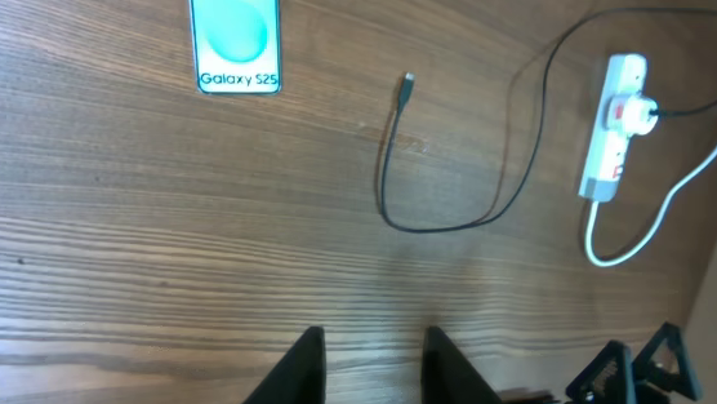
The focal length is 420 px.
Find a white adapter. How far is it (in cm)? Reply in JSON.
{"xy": [626, 119], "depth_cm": 54.4}
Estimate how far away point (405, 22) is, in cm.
42.6
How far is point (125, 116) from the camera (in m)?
0.332
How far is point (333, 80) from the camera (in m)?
0.405
